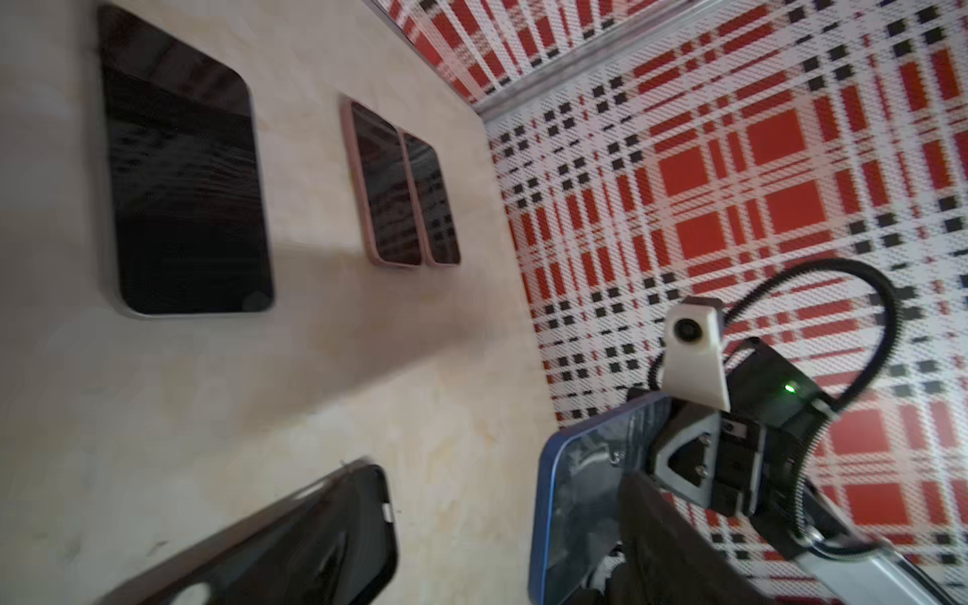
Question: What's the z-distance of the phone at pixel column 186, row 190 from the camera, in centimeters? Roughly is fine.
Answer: 18

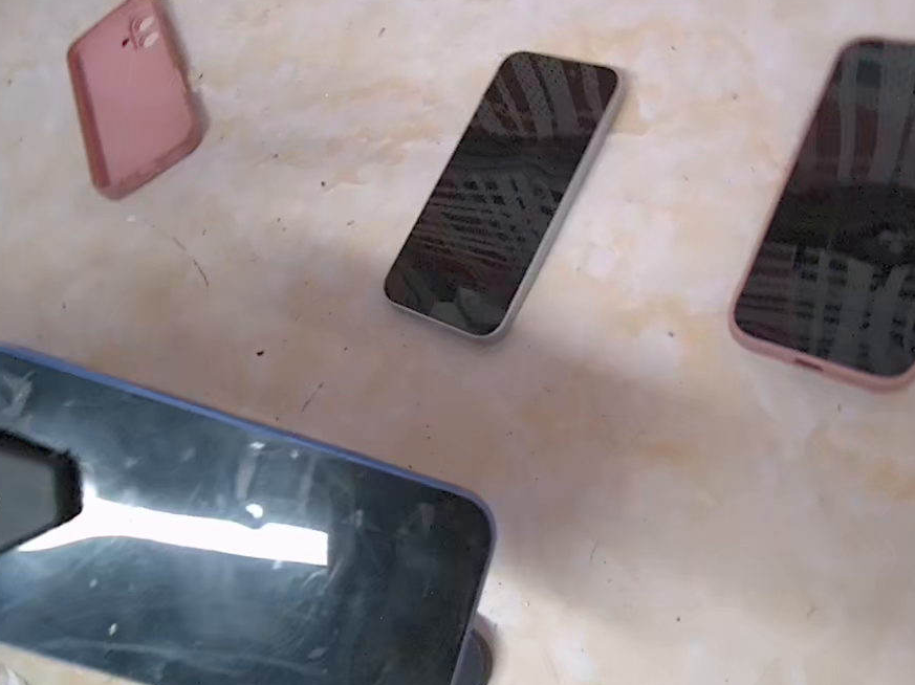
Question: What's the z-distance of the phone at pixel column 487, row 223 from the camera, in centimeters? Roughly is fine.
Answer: 34

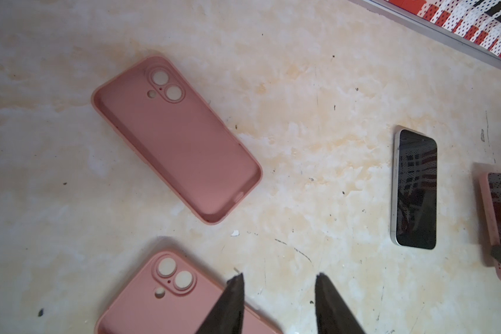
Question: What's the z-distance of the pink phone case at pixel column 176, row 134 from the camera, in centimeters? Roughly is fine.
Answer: 19

